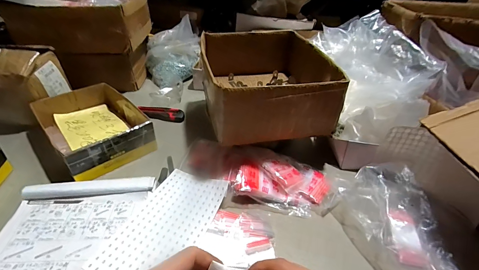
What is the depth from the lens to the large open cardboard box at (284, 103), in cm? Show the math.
Edge pixels: (203, 86), (348, 86)
Real span across the line of sight ~ 33.0 cm
Apparent span = 348 - 203 = 145 px
Focal length ~ 260 px
Distance from the camera = focal length * real span / apparent span = 260 * 33.0 / 145 = 59.2 cm
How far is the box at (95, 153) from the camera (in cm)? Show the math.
Edge pixels: (52, 146), (137, 106)
Real span across the line of sight ~ 21.5 cm
Apparent span = sqrt((137 - 52)**2 + (146 - 106)**2) = 94 px
Distance from the camera = focal length * real span / apparent span = 260 * 21.5 / 94 = 59.5 cm
